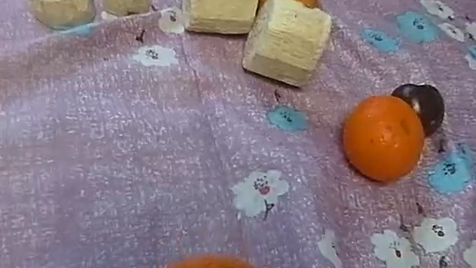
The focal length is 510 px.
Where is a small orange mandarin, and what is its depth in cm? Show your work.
Pixel: (383, 133)
Opposite edges: (354, 108), (413, 167)
Size in the image = √((413 − 354)² + (167 − 108)²) = 83 px
True size ≈ 3.4 cm
Distance from the camera = focal length × true size / size in the image = 510 × 3.4 / 83 = 20.9 cm
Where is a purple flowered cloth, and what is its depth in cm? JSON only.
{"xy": [55, 167], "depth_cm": 18.1}
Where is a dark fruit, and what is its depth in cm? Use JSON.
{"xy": [425, 99], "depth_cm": 21.8}
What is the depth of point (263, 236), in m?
0.182
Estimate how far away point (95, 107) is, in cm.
19.9
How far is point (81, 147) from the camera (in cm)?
18.8
